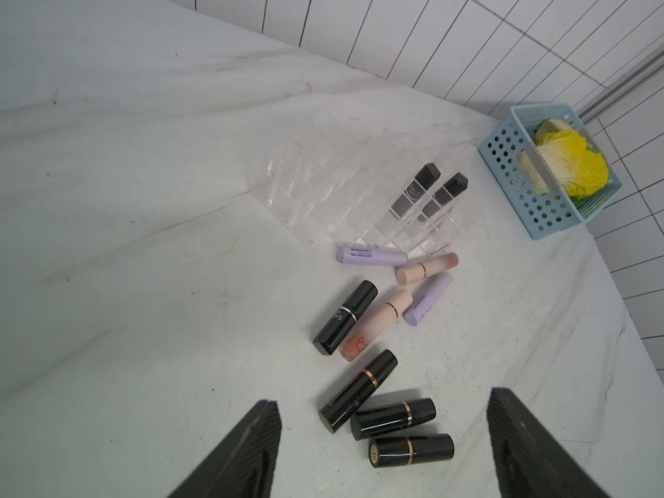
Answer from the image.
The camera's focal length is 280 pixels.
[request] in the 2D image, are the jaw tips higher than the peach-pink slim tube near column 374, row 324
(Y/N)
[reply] N.
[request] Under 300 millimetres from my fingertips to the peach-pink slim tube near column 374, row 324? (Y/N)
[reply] Y.
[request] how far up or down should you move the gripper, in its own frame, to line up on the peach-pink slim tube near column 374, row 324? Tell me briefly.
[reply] Move 92 millimetres down.
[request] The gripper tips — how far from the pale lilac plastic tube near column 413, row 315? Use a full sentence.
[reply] The pale lilac plastic tube near column 413, row 315 sits 207 millimetres from the gripper's fingertips.
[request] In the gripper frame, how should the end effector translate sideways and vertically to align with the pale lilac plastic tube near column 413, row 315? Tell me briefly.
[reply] You'd move 48 millimetres right and 103 millimetres down.
